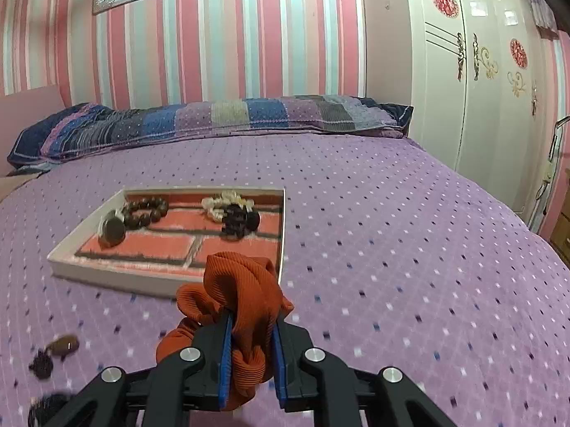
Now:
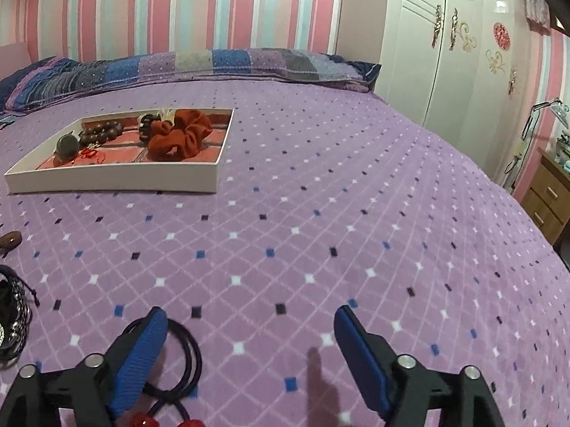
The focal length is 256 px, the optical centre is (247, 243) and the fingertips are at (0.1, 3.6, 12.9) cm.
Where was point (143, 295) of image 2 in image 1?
out of view
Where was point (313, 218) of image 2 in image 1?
[373, 334]
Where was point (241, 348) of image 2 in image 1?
out of view
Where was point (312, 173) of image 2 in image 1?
[368, 270]
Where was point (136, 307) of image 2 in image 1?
out of view
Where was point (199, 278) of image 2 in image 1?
[273, 411]
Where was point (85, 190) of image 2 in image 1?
[140, 292]
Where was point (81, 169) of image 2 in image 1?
[136, 276]
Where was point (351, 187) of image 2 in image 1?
[406, 284]
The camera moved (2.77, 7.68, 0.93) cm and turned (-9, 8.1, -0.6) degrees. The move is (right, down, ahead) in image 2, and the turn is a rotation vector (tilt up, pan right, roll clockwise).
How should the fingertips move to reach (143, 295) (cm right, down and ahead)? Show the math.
Match in image 1: out of view, so can't triangulate
Depth by eye ≈ 16.3 cm
Right of the camera ≈ -7.1 cm
Down from the camera ≈ 3.5 cm
Offset = (right, down, depth) - fingertips = (-7.1, 3.5, 16.3) - (0.1, 3.6, 12.9) = (-7.2, -0.1, 3.4) cm
Between the fingers? no
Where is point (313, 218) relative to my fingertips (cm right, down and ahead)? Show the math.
Match in image 1: (373, 334)
Lens distortion: too large to triangulate
Depth by eye ≈ 23.5 cm
Right of the camera ≈ 6.2 cm
Down from the camera ≈ -2.4 cm
Offset = (right, down, depth) - fingertips = (6.2, -2.4, 23.5) - (0.1, 3.6, 12.9) = (6.1, -6.0, 10.6) cm
Between the fingers? no
